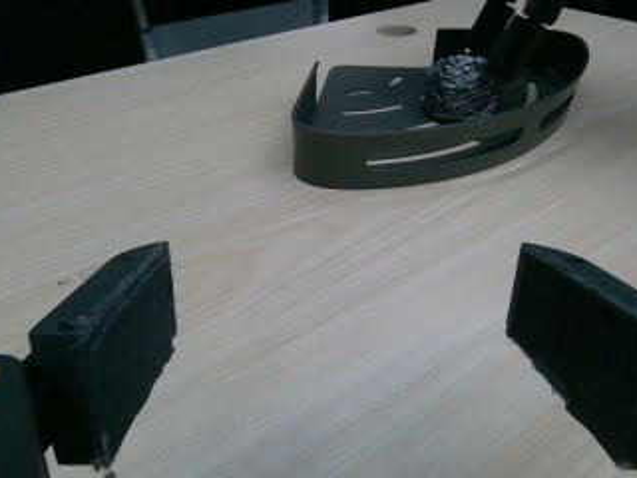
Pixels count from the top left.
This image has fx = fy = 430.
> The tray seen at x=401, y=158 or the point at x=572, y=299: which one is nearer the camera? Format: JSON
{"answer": "point at x=572, y=299"}
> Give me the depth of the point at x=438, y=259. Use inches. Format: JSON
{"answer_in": 9.2}
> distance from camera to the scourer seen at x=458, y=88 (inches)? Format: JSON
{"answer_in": 12.9}
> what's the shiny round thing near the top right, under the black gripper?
a steel-wool scourer
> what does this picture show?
a robot gripper's two dark fingers are open over a light wooden table, with a dark slotted corner shelf further back that has a shiny metal scourer in it and another black gripper reaching down to it.
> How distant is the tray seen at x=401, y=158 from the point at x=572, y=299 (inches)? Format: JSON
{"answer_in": 8.4}
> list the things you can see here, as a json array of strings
["wooden table", "dark slotted corner shelf", "metal scourer", "black gripper fingers"]
